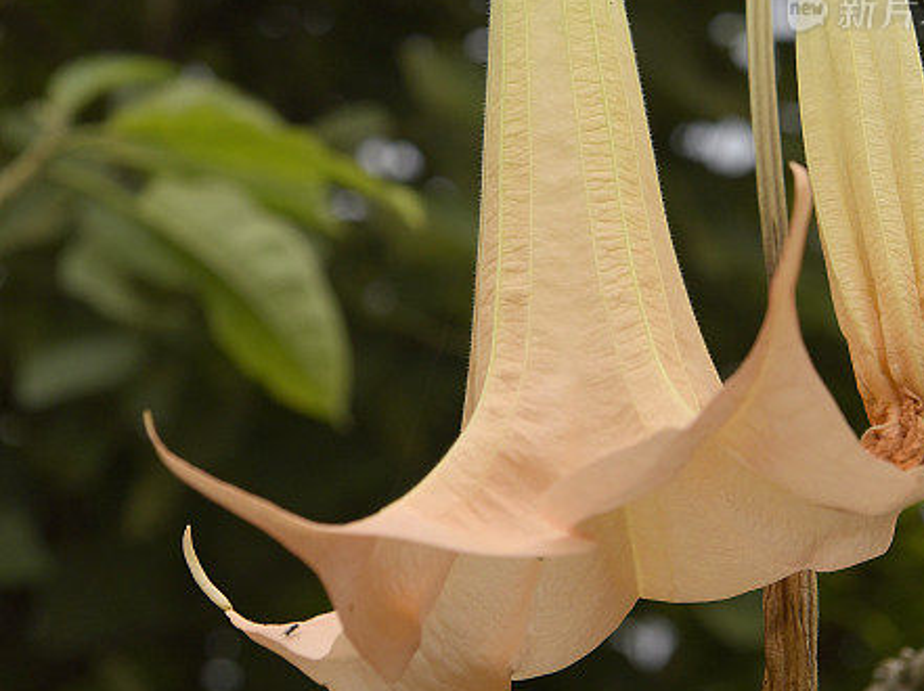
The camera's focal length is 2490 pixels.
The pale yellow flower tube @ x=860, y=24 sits 17 inches from the camera.
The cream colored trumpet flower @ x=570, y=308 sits 17 inches from the camera.
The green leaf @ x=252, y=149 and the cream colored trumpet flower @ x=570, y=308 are 12 inches apart.
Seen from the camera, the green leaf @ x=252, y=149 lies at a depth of 28 inches.
